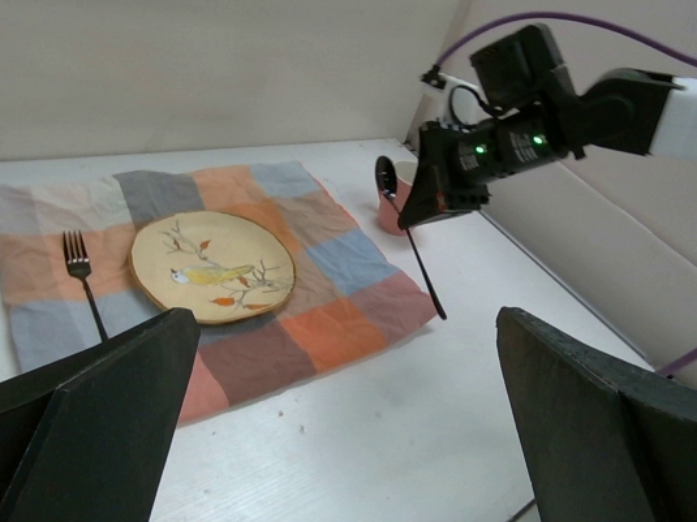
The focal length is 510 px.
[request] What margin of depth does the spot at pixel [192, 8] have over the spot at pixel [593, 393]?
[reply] 603 mm.
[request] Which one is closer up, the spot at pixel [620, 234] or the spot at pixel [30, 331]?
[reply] The spot at pixel [30, 331].
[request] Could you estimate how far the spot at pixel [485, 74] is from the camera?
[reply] 453 mm.
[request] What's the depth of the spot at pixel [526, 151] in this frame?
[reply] 454 mm.
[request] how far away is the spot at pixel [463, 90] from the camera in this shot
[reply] 518 mm.
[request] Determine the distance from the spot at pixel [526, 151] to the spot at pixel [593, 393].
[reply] 403 mm.
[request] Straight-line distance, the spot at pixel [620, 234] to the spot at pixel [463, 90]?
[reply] 478 mm.
